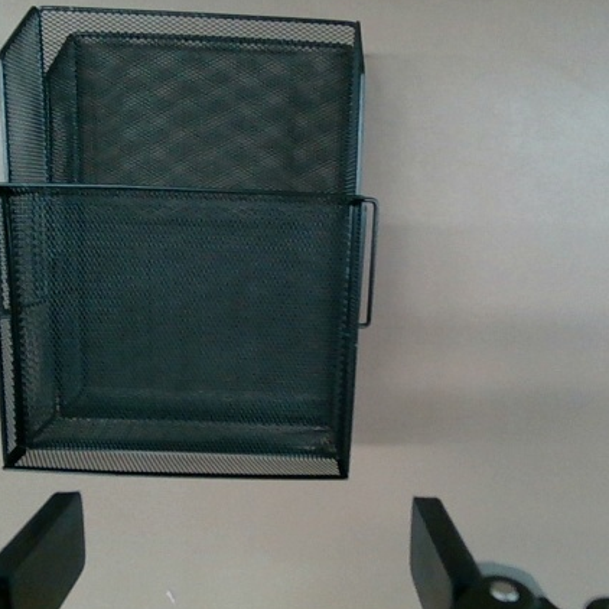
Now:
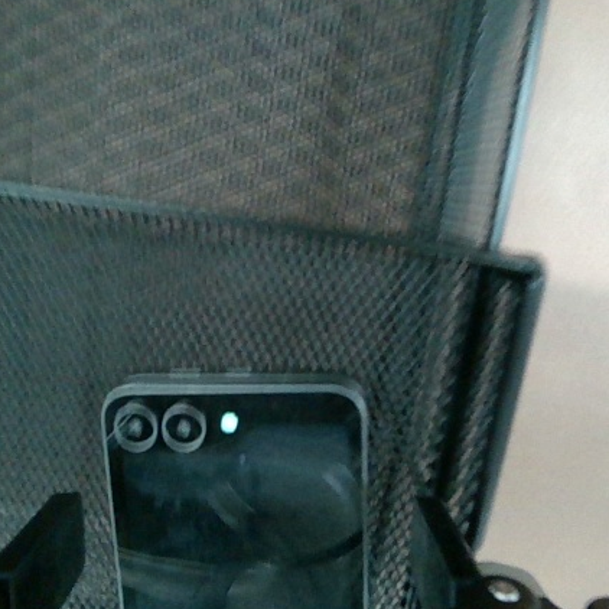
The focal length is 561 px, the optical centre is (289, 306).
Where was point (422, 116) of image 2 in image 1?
[335, 137]
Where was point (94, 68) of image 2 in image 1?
[164, 121]
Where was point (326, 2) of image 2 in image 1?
[283, 81]
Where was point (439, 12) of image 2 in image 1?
[341, 84]
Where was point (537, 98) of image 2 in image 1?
[396, 124]
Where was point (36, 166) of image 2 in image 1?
[133, 174]
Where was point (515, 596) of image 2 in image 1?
on the gripper
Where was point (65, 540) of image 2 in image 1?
on the gripper
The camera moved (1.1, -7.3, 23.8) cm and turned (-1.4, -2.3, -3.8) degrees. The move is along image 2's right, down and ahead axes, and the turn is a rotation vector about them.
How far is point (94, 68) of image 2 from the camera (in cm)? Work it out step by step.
Same point in image 1: (164, 121)
Lens distortion: small
With the camera's turn undone = (164, 121) rotated by (1.4, 2.3, 3.8) degrees = (199, 100)
Parallax in x = 199 - 94 = 105 px
Pixels from centre = 199 - 289 = -90 px
Depth = (focal length × move right - pixels from centre × move ahead) / parallax = (561 × 1.1 - (-90) × 23.8) / 105 = (617.1 - (-2142)) / 105 = 2759.1 / 105 = 26.3 cm
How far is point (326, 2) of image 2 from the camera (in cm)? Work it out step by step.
Same point in image 1: (283, 81)
Lens distortion: small
With the camera's turn undone = (283, 81) rotated by (1.4, 2.3, 3.8) degrees = (321, 66)
Parallax in y = 66 - 2 = 64 px
Pixels from centre = 66 - 306 = -240 px
Depth = (focal length × move down - pixels from centre × move ahead) / parallax = (561 × (-7.3) - (-240) × 23.8) / 64 = (-4095.3 - (-5712)) / 64 = 1616.7 / 64 = 25.3 cm
